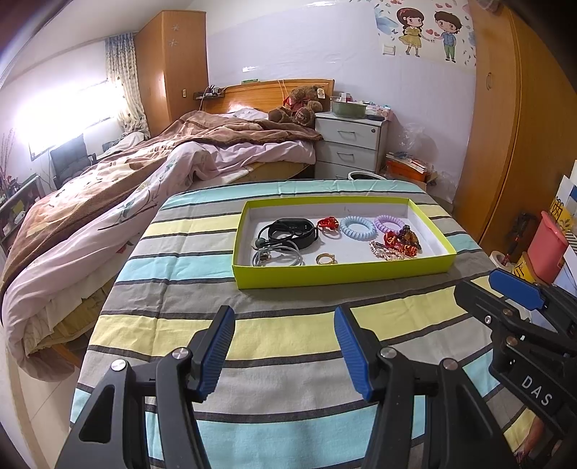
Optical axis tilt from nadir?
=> approx. 54°
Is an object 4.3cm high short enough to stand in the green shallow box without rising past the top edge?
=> no
